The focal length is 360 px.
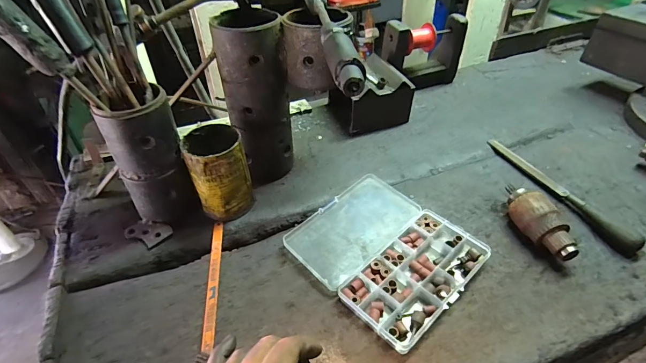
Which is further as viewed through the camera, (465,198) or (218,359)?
(465,198)

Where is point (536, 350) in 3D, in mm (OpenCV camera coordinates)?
(212, 169, 364)

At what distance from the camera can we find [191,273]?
0.45 meters

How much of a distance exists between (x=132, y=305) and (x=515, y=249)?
1.534 ft

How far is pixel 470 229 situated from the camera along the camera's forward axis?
1.583 feet

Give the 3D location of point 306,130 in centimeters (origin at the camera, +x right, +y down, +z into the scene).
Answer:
(-3.0, -9.4, 66.3)

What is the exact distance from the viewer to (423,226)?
0.47 m

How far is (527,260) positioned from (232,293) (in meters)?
0.36

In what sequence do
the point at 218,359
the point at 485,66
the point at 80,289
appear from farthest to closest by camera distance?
the point at 485,66, the point at 80,289, the point at 218,359

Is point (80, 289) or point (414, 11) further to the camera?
point (414, 11)

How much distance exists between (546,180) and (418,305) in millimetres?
288

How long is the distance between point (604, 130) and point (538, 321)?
17.26 inches

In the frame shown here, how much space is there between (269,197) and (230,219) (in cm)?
6.3

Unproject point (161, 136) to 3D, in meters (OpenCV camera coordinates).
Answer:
(-0.191, -0.053, 0.427)

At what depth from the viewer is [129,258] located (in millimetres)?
453

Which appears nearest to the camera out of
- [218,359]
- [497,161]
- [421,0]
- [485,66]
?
[218,359]

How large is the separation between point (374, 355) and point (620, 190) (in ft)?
1.42

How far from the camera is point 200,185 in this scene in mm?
467

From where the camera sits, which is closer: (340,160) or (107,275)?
(107,275)

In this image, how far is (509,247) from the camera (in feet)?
1.52

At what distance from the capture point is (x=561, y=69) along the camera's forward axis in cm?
84.2

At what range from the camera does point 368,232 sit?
47.9cm

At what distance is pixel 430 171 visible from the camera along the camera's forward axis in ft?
1.87
